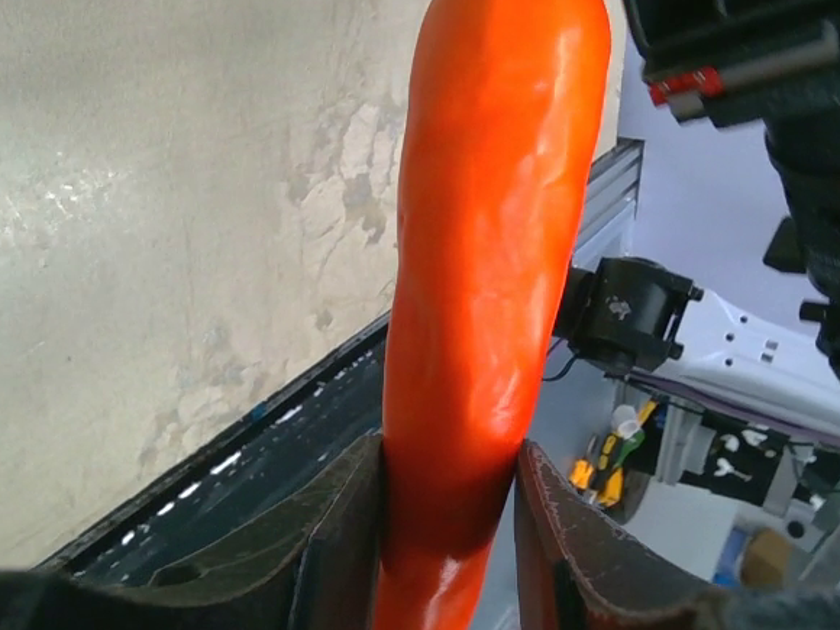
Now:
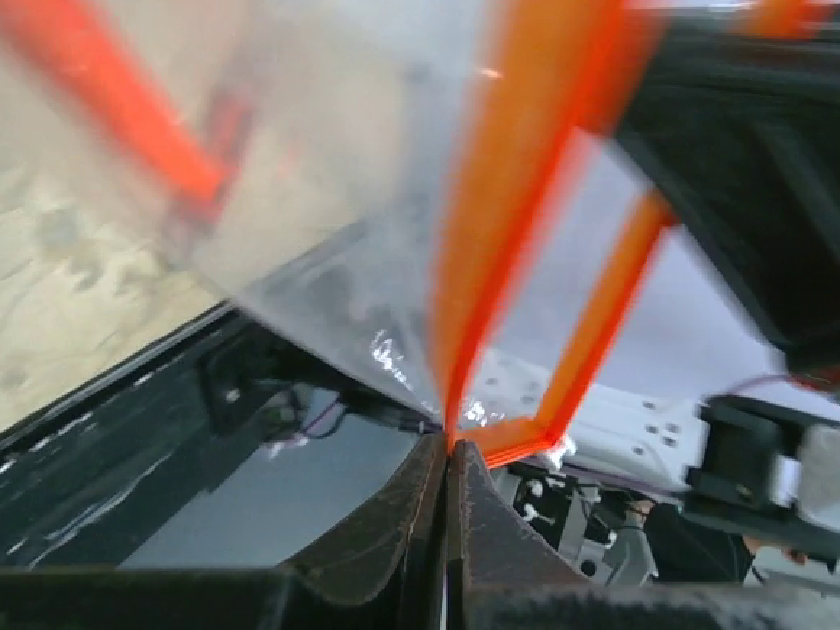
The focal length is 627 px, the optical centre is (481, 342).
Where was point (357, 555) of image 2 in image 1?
on the gripper
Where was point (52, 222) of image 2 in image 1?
[355, 185]
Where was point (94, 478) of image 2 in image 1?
[374, 405]
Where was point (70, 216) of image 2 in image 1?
[366, 179]
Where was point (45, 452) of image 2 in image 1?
[343, 381]
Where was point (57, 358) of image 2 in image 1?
[352, 303]
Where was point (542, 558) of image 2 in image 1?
on the gripper
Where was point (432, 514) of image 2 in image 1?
on the gripper
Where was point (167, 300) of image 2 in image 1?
hidden
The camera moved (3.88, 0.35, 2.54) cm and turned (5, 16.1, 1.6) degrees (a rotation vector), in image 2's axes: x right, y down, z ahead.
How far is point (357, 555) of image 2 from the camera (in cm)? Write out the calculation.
Same point in image 1: it moves with the camera, so can't triangulate
Depth by eye ≈ 7.7 cm
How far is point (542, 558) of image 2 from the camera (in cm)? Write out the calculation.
Same point in image 1: it moves with the camera, so can't triangulate
Depth by eye ≈ 7.7 cm
